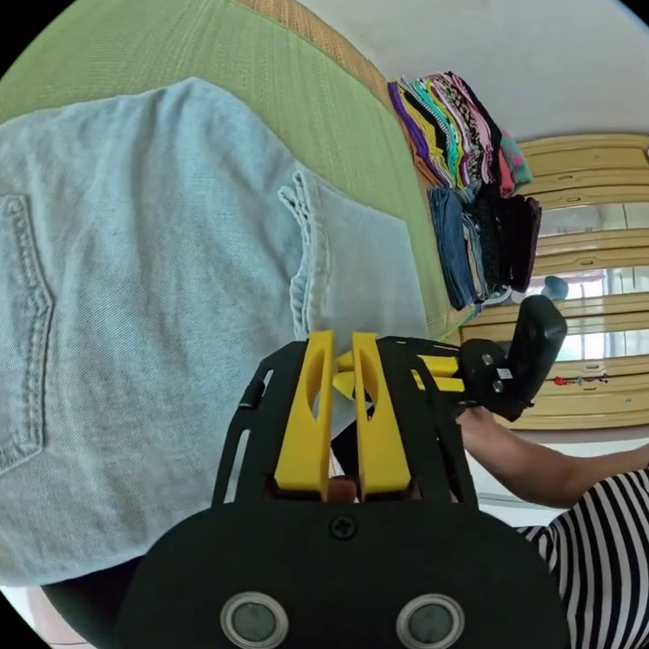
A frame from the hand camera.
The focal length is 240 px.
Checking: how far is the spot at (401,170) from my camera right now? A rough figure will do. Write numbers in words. fifty-eight centimetres
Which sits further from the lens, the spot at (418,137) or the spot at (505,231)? the spot at (505,231)
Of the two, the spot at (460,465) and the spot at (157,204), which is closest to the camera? the spot at (460,465)
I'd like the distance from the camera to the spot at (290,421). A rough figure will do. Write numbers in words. eight centimetres
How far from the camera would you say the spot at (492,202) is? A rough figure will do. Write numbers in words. eighty-nine centimetres
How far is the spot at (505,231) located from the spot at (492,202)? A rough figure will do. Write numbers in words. sixteen centimetres
